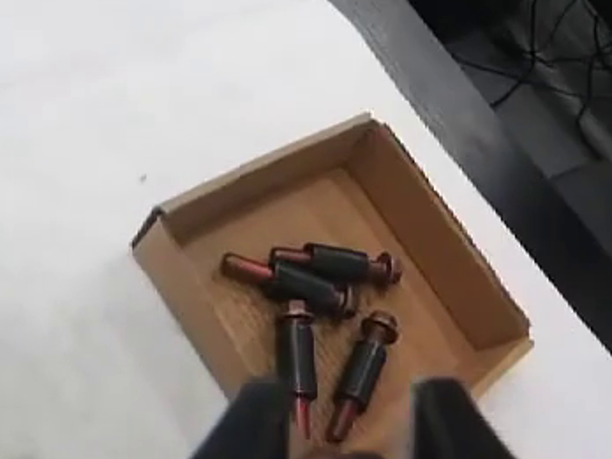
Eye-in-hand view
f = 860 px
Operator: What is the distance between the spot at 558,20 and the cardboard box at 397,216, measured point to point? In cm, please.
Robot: 176.6
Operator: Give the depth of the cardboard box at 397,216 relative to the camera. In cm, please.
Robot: 49.9
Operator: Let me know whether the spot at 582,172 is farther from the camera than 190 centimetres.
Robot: no
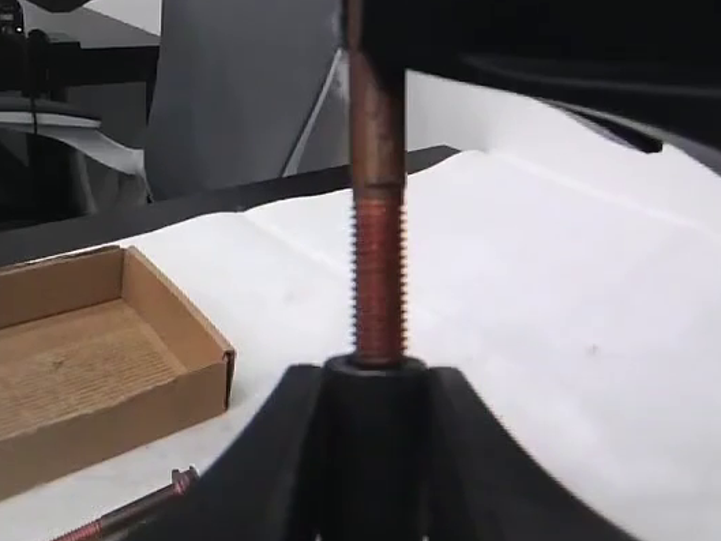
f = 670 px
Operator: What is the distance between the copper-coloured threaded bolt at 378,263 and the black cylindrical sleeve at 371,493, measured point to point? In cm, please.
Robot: 3.6
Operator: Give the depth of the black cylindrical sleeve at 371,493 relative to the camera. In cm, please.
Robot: 10.7
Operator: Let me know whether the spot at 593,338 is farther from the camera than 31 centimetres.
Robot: yes
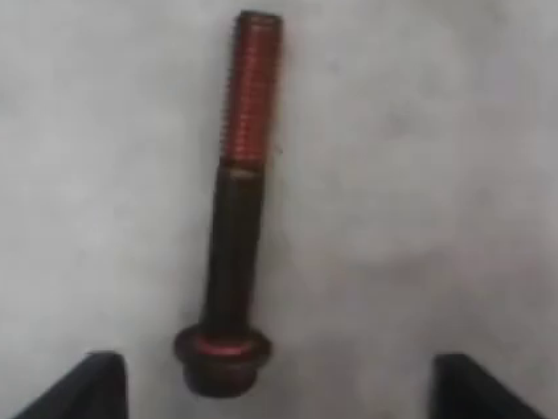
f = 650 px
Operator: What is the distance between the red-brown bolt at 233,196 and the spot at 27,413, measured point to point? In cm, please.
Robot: 5.3
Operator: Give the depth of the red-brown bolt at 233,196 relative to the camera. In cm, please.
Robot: 12.5
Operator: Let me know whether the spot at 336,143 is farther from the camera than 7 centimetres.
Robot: yes
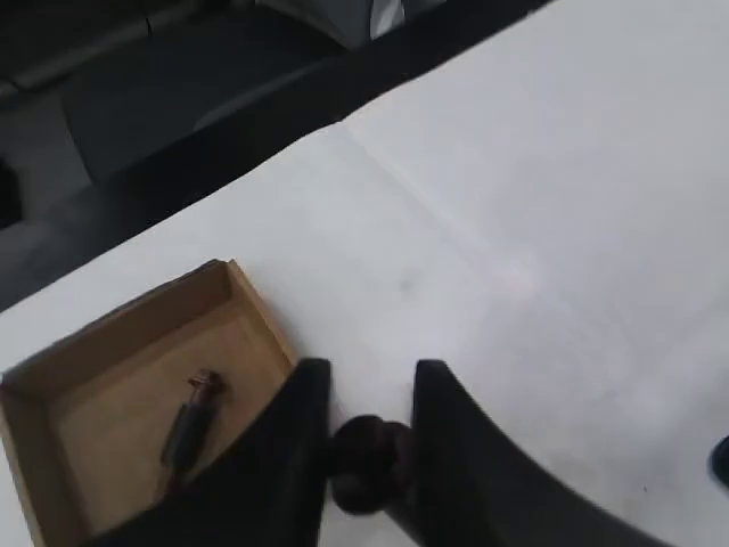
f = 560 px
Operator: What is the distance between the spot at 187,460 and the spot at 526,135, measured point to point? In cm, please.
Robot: 35.0
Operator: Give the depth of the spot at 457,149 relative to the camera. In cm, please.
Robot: 46.2
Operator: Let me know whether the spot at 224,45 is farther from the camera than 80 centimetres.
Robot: yes
